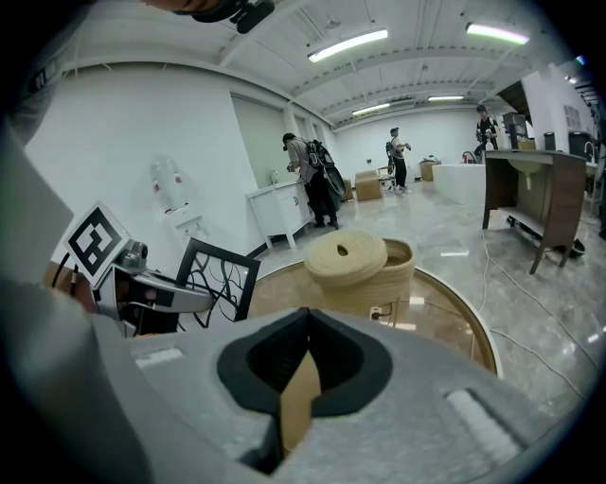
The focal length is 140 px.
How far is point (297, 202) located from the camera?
1966mm

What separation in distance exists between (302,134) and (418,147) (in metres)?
4.015

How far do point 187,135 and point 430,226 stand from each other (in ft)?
9.338

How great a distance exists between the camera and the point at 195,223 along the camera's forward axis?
103.1 centimetres

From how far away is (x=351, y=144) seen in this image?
4654mm

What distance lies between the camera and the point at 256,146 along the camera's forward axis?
203.7 cm

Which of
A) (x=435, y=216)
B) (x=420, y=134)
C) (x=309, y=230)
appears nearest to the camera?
(x=435, y=216)

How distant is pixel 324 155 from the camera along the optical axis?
5.734ft

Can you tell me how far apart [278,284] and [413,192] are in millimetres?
3753

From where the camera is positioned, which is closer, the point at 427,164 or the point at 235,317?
the point at 235,317

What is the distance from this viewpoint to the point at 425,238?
1.144 meters

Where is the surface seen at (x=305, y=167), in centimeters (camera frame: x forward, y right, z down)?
(182.7, -2.4, -91.3)

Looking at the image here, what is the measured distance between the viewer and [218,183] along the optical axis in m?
1.453

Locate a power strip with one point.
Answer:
[376,313]

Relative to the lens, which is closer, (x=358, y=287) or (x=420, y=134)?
(x=358, y=287)

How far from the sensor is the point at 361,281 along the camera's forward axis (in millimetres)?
204

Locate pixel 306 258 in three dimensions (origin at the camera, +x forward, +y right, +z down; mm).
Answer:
(315, -2, 52)

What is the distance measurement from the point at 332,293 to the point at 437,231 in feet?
5.253
